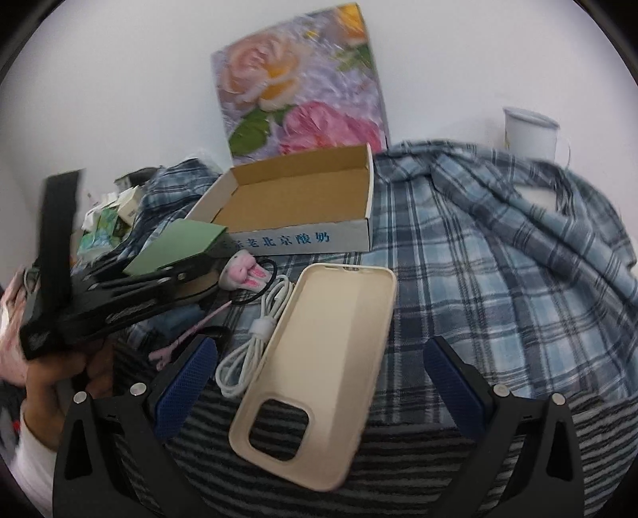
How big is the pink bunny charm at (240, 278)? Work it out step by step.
True size ≈ 3.9 cm
Edges: (229, 291), (257, 262)
Size in pixels = √((257 - 229)² + (291 - 262)²) = 40 px
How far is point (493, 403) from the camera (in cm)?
5.4
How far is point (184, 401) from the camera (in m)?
0.070
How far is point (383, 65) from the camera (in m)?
0.304
